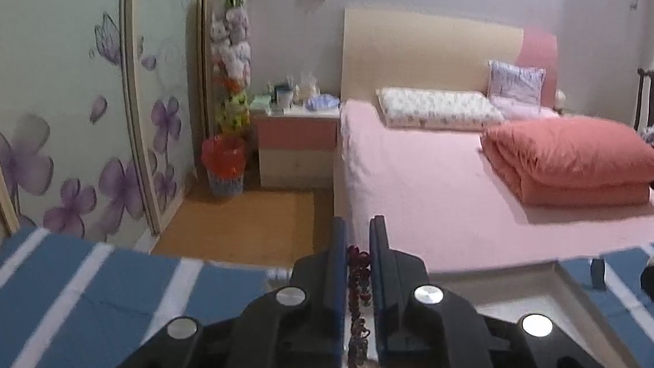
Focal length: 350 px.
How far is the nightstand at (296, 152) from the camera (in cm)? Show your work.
Actual span: about 45.7 cm
Endpoints: (296, 107), (296, 188)
Span in pixels = 188 - 107 = 81 px
Depth = focal length * actual span / span in pixels = 350 * 45.7 / 81 = 197.5 cm
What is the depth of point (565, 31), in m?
2.121
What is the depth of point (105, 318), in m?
0.250
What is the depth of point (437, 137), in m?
1.645
